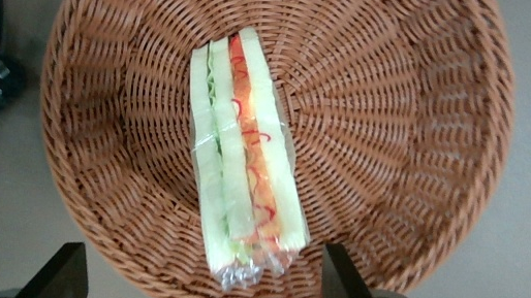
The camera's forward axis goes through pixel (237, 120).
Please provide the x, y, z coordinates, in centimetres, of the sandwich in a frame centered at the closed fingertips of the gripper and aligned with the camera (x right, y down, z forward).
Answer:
1.5, -3.1, 4.7
